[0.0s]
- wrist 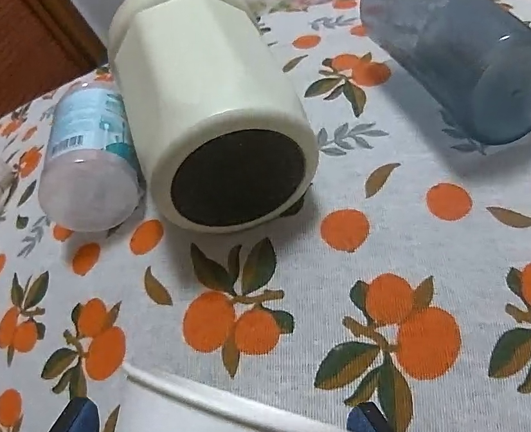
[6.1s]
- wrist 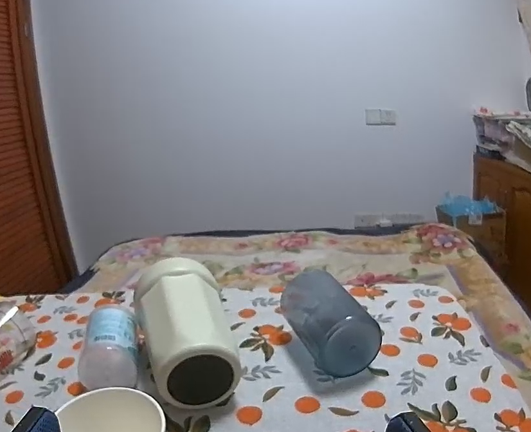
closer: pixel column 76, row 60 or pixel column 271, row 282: pixel column 271, row 282
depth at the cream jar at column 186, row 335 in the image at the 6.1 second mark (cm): 28.5
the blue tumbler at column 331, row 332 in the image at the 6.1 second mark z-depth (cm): 31.5
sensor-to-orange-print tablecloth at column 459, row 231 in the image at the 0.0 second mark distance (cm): 15.2
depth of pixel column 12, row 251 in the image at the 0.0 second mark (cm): 23.9
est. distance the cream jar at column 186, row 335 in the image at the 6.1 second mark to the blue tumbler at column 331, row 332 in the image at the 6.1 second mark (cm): 11.9
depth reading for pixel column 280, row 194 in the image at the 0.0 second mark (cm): 16.8
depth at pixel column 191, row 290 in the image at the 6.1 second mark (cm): 34.4
